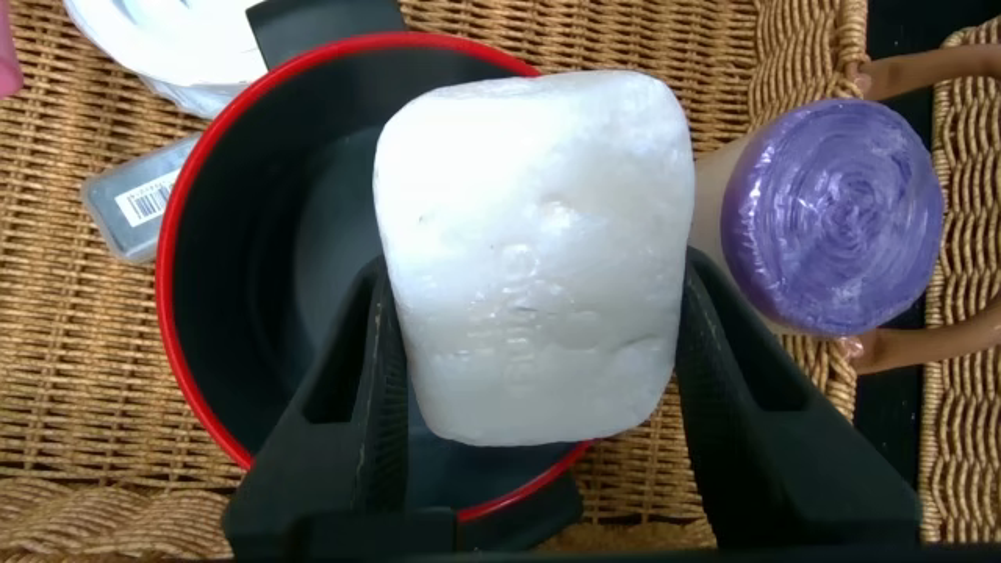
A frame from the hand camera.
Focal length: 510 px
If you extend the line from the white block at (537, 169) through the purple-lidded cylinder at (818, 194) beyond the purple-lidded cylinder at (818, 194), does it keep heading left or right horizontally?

right

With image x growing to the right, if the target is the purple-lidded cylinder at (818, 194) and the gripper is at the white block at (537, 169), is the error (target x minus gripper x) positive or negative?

positive

